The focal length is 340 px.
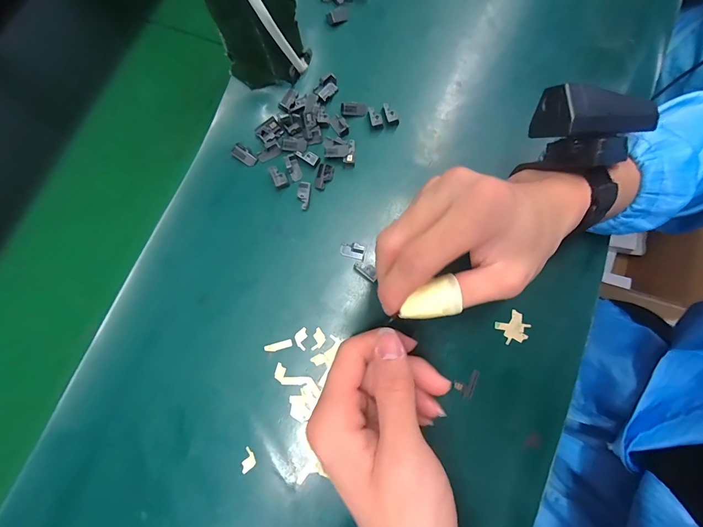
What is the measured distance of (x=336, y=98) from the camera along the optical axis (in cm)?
31.6

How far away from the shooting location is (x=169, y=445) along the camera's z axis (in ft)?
0.852

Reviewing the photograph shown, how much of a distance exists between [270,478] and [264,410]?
0.158 feet

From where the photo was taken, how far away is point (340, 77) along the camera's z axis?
0.317 m

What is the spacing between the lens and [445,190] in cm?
17.8

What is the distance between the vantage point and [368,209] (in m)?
0.295

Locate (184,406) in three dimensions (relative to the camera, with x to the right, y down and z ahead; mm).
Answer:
(-129, 110, 262)

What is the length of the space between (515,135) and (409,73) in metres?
0.113

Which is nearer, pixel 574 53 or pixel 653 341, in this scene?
pixel 574 53

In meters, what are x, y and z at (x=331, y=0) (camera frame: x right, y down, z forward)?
(-0.019, -0.261, 0.337)

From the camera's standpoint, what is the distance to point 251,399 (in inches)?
10.32

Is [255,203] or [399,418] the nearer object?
[399,418]

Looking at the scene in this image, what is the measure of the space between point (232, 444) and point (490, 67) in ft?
1.300

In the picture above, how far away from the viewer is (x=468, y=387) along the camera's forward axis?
26.2 cm

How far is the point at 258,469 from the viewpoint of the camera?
25.4 centimetres

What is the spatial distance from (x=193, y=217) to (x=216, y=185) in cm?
3.4

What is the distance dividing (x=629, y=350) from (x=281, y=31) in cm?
45.4

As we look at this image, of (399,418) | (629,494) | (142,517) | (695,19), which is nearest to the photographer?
(399,418)

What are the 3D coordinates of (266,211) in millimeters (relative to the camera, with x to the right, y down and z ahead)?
(-74, -45, 294)

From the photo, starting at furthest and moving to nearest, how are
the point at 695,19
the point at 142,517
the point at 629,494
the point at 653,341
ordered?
the point at 695,19 > the point at 653,341 > the point at 629,494 > the point at 142,517

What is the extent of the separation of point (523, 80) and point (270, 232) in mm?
276

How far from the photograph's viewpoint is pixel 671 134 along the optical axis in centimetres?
22.7
